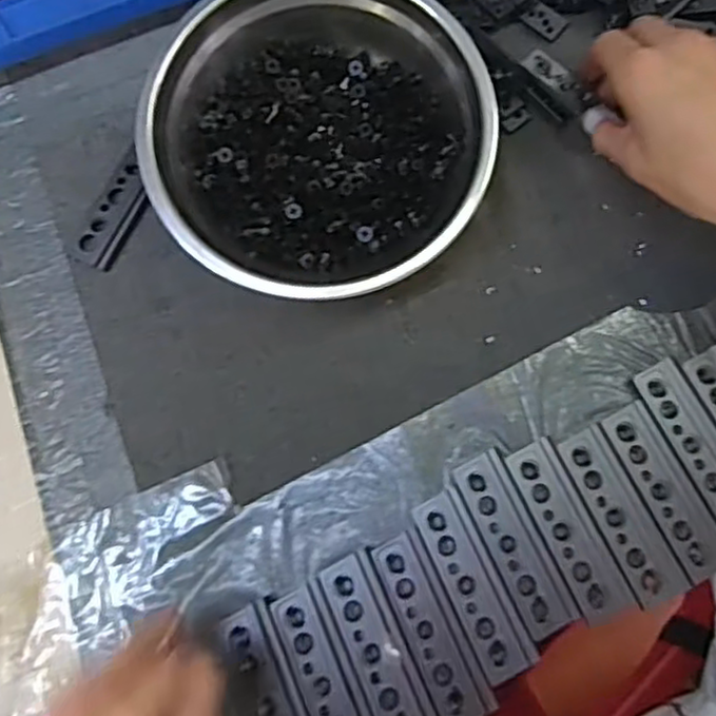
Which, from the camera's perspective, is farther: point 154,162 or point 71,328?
point 71,328

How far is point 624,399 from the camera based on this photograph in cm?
40.3

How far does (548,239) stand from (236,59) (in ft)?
0.739

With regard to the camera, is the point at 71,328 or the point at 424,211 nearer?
the point at 424,211

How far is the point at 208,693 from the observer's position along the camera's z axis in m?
0.350

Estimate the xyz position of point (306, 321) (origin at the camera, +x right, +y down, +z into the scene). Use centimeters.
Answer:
(-2.8, -2.8, 44.0)

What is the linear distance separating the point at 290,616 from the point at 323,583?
22 mm

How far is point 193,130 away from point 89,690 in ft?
0.906

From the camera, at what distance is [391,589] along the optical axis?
15.89 inches

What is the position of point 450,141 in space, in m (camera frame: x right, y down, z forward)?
(0.057, -0.131, 0.409)

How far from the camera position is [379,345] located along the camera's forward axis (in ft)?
1.415

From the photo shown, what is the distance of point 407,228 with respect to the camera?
420mm

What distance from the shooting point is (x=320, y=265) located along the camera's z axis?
414 mm

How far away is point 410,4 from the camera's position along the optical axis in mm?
389

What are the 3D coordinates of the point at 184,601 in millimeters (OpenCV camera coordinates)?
(-86, 117, 425)

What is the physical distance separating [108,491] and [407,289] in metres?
0.199

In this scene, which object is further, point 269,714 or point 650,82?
point 269,714

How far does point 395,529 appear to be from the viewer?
409mm

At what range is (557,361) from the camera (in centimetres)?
41.8

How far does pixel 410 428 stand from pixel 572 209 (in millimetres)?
164

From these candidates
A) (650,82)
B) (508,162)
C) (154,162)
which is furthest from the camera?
(508,162)

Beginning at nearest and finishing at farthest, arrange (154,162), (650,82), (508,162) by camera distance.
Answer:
(650,82)
(154,162)
(508,162)

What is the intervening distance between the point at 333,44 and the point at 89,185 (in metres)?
0.181
